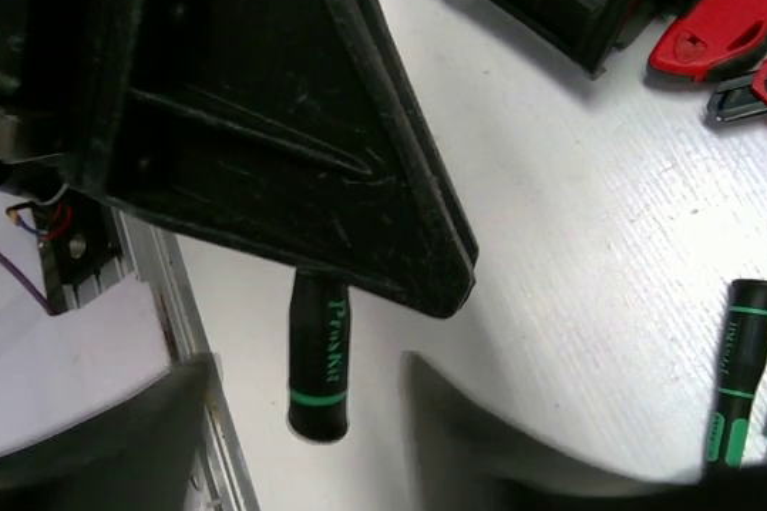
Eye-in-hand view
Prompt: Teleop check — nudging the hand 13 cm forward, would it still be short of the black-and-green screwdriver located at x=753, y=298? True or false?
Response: false

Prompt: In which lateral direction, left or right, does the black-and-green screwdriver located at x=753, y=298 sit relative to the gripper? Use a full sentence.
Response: Compared with the jaws, the black-and-green screwdriver located at x=753, y=298 is off to the right.

